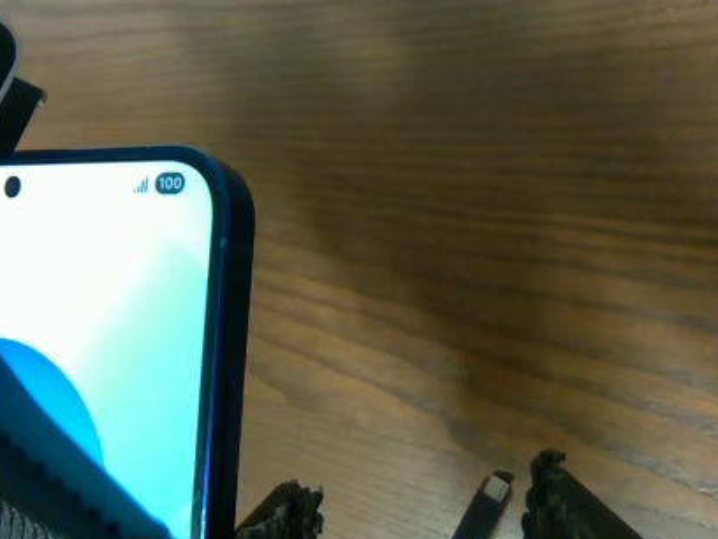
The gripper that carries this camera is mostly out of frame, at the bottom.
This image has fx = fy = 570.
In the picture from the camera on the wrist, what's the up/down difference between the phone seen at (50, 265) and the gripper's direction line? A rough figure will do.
Target offset 4 cm up.
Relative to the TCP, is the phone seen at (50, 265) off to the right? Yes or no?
no
